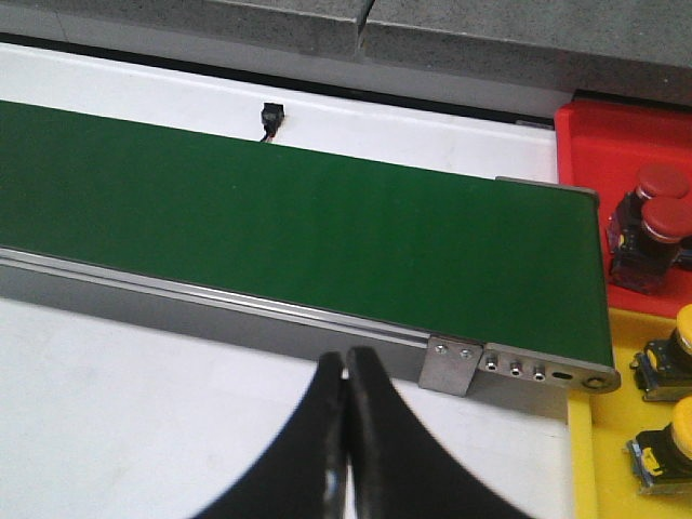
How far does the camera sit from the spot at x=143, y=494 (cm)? 33.4 cm
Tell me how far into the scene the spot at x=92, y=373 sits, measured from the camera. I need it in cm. 38.4 cm
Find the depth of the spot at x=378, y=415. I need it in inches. 3.3 in
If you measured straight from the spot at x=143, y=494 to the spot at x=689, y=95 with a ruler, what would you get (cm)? 55.6 cm
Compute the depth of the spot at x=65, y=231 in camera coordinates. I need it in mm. 378 mm
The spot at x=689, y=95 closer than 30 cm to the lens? Nope
